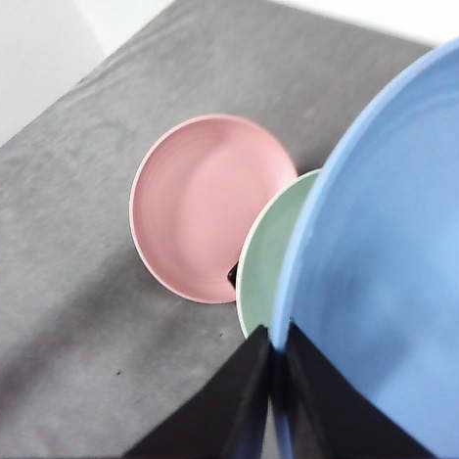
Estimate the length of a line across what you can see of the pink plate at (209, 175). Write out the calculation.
Actual size ≈ 19.4 cm
Edges: (161, 283), (244, 119)
Size in pixels = √((244 − 161)² + (283 − 119)²) = 184 px
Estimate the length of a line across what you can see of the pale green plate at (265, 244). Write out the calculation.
Actual size ≈ 12.5 cm
Edges: (241, 329), (288, 185)
Size in pixels = √((288 − 241)² + (329 − 185)²) = 151 px
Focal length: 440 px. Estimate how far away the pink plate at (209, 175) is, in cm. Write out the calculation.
Depth = focal length × actual size / size in pixels = 440 × 19.4 / 184 = 46.4 cm
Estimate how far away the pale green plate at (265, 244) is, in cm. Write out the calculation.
Depth = focal length × actual size / size in pixels = 440 × 12.5 / 151 = 36.4 cm
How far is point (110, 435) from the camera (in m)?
0.466
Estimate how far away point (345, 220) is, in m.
0.148
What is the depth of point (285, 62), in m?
0.722
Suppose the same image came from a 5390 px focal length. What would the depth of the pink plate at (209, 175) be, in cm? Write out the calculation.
Depth = focal length × actual size / size in pixels = 5390 × 19.4 / 184 = 568.3 cm
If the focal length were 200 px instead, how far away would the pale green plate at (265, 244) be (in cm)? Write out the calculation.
Depth = focal length × actual size / size in pixels = 200 × 12.5 / 151 = 16.6 cm
